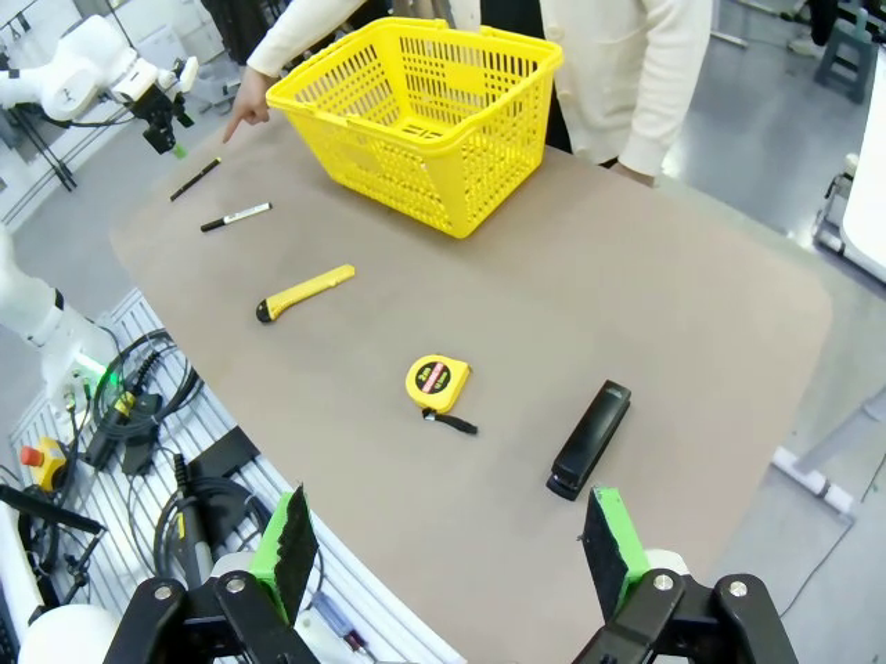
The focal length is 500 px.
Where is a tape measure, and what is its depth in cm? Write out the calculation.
Pixel: (438, 376)
Edge pixels: (435, 354), (443, 422)
Apparent size = √((443 − 435)² + (422 − 354)²) = 68 px
Real size ≈ 7.4 cm
Distance = focal length × real size / apparent size = 500 × 7.4 / 68 = 54.4 cm
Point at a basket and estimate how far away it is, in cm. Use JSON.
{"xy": [420, 114], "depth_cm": 79.4}
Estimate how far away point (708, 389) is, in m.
0.481
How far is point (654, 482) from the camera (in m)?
0.447
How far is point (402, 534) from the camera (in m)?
0.471
